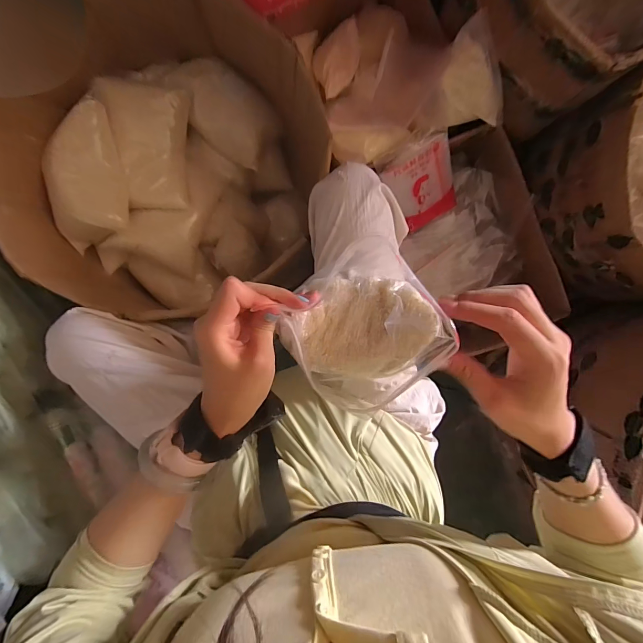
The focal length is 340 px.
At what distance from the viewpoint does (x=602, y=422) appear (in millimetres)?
599

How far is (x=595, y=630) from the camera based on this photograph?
182 mm

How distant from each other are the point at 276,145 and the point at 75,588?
916 millimetres

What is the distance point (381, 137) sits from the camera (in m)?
0.704

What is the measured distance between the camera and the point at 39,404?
61.0cm

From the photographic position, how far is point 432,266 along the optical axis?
2.787 ft

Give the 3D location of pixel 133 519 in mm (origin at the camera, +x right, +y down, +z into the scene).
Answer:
(-157, 165, 284)

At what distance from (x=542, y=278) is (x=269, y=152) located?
745mm

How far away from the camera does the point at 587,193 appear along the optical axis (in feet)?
2.044

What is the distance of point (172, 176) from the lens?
2.460ft

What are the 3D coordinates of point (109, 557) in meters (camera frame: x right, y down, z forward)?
(-0.177, 0.196, 0.284)

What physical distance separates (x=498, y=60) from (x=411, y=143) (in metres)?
0.193

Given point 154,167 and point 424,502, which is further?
point 154,167

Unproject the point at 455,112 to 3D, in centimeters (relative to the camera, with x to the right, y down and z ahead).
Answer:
(26.4, -41.2, 67.4)

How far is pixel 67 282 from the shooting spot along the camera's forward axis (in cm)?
65.8

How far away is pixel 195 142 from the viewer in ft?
2.574

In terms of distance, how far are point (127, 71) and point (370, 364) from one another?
81.2 centimetres

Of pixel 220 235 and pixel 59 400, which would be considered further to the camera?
pixel 220 235

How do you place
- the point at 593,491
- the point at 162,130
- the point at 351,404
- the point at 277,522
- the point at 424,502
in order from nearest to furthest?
the point at 593,491, the point at 277,522, the point at 424,502, the point at 351,404, the point at 162,130

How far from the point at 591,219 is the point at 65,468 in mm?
1062

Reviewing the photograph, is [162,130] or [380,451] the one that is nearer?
[380,451]

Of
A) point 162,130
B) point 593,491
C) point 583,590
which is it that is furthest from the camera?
point 162,130

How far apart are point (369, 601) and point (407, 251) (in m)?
0.749
